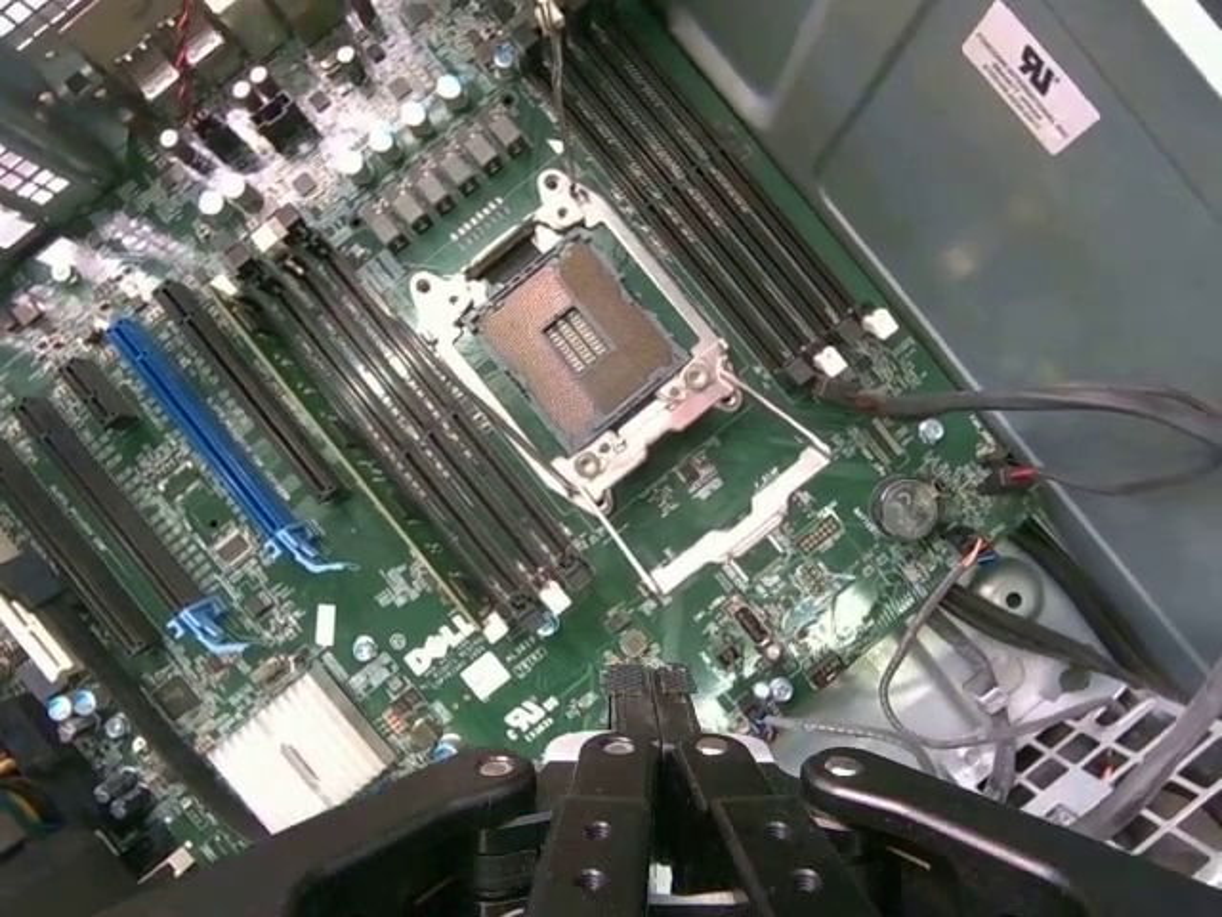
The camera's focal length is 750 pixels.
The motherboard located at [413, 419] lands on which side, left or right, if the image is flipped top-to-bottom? Left.
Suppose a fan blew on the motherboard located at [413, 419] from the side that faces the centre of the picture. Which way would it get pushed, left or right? Left.
